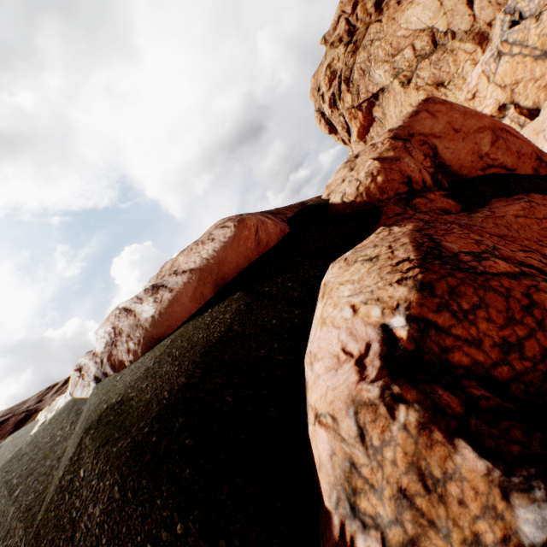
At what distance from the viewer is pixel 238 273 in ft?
21.0

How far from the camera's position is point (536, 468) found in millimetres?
1874

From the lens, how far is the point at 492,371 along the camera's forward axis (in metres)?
2.51

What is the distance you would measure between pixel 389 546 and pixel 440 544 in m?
0.38

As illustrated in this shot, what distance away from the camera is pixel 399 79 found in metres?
29.9

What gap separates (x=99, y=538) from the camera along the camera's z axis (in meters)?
3.01

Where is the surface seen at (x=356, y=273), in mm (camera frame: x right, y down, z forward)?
(1155, -6, 3791)

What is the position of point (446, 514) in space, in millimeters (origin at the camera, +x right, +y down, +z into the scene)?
(1272, 1768, 2010)

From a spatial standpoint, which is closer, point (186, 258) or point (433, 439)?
point (433, 439)

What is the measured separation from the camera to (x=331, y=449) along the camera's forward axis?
8.71 feet

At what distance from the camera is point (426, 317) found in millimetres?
2699

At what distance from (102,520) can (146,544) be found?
0.74 meters

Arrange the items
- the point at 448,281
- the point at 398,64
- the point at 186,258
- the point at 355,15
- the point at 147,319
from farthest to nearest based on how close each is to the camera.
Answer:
the point at 355,15
the point at 398,64
the point at 186,258
the point at 147,319
the point at 448,281

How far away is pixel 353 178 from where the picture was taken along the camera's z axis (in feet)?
24.6

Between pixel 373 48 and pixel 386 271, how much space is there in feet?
131

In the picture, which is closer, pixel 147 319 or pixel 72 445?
pixel 72 445

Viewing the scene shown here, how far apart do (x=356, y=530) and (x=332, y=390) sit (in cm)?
111

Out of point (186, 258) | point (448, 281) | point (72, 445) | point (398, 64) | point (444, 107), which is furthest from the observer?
point (398, 64)

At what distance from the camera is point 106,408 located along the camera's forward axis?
175 inches

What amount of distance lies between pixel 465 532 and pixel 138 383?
4.52 m

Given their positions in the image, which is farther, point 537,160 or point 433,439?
point 537,160

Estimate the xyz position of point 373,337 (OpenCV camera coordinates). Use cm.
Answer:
(105, 67, 289)

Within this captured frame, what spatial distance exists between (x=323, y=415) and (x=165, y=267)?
729cm
